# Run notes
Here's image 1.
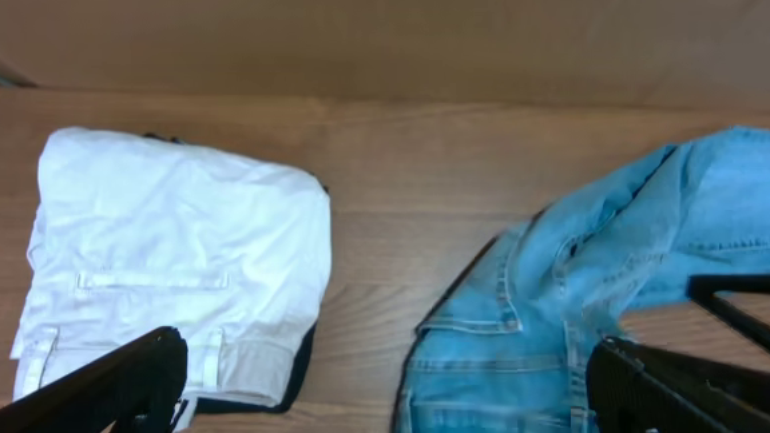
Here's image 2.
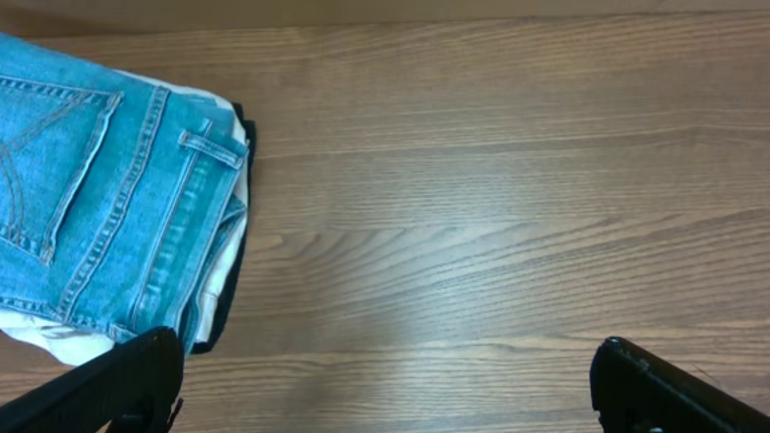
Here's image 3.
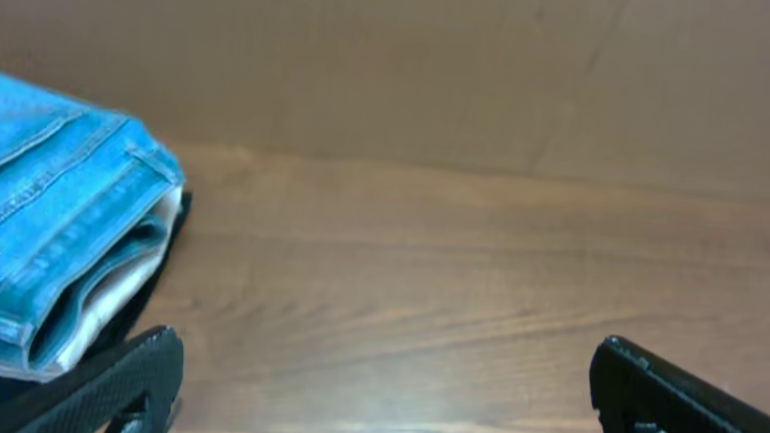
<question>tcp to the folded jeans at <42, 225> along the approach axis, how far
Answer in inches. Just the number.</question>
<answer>7.7</answer>
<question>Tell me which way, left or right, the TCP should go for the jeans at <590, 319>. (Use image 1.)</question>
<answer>right</answer>
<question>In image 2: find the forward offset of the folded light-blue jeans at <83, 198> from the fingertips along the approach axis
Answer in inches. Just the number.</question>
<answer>9.0</answer>
